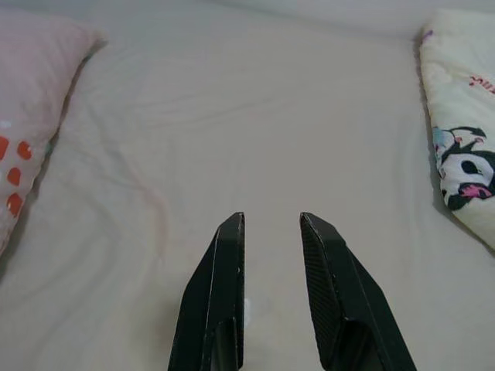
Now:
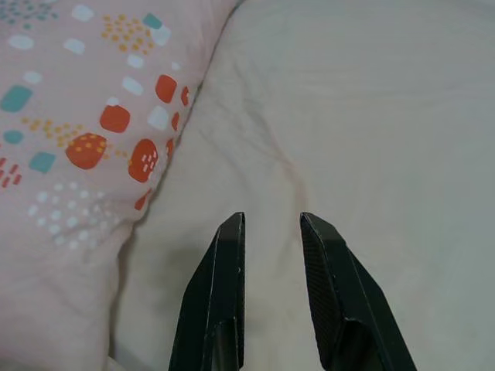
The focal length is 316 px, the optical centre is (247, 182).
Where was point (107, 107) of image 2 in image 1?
out of view
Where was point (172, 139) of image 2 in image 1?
[15, 194]
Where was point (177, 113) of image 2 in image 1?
[15, 168]
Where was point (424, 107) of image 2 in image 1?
[271, 113]
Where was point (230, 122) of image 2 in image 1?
[89, 165]
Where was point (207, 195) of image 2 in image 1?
[69, 238]
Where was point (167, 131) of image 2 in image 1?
[4, 188]
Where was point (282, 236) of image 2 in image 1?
[147, 259]
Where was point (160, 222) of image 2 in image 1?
[19, 277]
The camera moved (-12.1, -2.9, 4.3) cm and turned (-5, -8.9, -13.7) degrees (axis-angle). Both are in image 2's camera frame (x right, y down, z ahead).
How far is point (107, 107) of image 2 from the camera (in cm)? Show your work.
Same point in image 1: out of view, so can't triangulate
Depth ~ 30.1 cm
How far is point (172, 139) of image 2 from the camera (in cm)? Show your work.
Same point in image 1: (15, 194)
Lens distortion: small
With the camera's turn undone = (15, 194) rotated by (5, 8.9, 13.7) degrees = (88, 122)
Shift in x = 88 - 172 = -84 px
Pixels from centre = 88 - 247 = -159 px
Depth = (focal length * move right - pixels from centre * move ahead) / shift = (316 * (-12.1) - (-159) * 4.3) / (-84) = (-3823.6 - (-683.7)) / (-84) = -3139.9 / (-84) = 37.4 cm
